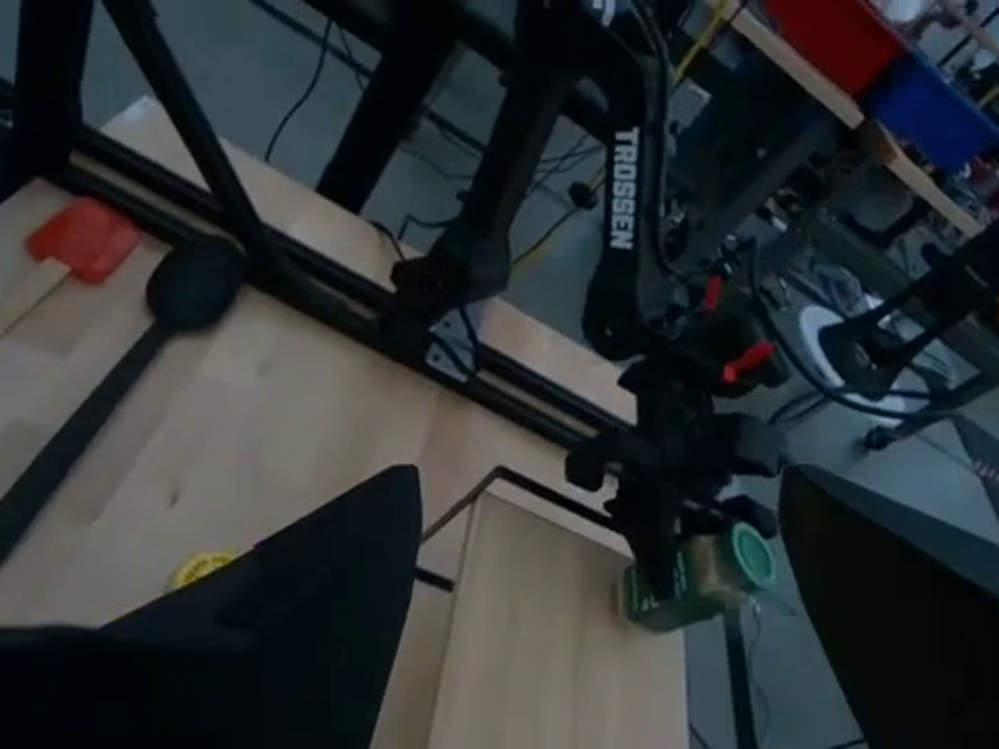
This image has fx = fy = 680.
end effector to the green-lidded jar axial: 270 millimetres
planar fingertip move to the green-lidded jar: 111 millimetres to the right, 209 millimetres down
